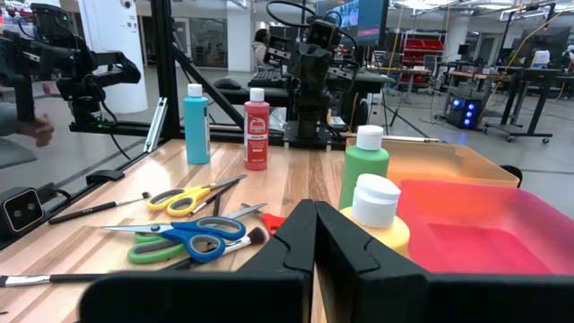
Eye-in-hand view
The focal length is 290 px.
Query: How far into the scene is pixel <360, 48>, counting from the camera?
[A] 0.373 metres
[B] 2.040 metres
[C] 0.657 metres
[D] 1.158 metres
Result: D
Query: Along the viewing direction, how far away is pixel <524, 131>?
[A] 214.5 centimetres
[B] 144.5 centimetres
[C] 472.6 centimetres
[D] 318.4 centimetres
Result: C
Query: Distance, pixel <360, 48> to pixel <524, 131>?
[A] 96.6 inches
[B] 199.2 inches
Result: B
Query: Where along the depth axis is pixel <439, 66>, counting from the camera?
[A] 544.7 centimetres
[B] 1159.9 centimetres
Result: A
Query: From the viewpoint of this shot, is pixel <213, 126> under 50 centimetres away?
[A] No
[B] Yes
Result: A
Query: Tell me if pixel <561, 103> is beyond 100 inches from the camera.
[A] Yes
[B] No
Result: A
